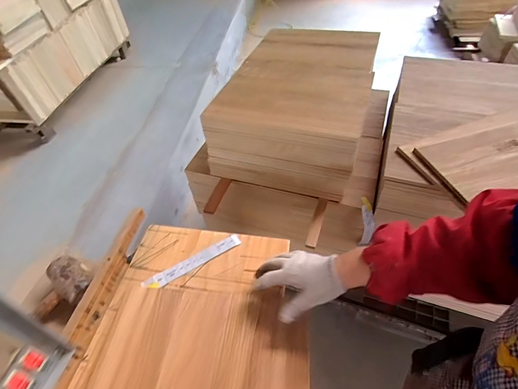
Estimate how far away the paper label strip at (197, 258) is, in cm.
61.6
